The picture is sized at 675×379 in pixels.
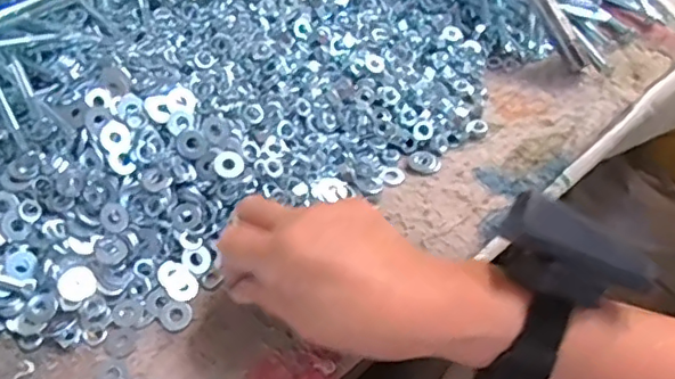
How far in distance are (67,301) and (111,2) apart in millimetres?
242

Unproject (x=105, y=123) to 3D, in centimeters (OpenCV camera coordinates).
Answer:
(-14.6, -4.2, 40.3)

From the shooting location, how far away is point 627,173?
0.726 metres

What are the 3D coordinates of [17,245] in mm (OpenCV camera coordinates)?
(-194, 34, 383)

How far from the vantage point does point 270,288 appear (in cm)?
33.5

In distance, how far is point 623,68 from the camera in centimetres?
54.2

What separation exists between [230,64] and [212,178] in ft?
0.282

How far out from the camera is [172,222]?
0.398 meters

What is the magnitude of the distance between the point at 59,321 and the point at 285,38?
0.807 ft

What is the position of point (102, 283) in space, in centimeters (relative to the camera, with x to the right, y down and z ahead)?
(-14.2, 5.7, 38.3)

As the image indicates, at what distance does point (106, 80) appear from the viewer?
0.420 metres

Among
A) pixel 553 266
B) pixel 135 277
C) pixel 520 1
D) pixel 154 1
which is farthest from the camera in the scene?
pixel 520 1

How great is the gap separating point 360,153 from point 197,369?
7.30 inches

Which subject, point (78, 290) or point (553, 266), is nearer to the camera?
point (553, 266)

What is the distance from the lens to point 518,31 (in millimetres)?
554

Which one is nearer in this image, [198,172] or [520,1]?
[198,172]

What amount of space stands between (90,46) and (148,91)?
7.9 cm

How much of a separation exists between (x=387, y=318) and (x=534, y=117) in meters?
0.247

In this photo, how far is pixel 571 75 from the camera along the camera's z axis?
1.687 ft

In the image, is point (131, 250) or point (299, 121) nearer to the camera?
point (131, 250)

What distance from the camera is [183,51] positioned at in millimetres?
450

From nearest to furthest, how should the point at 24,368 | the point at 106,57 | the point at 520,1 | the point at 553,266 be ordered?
the point at 553,266
the point at 24,368
the point at 106,57
the point at 520,1

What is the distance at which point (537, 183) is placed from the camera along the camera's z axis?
0.454m
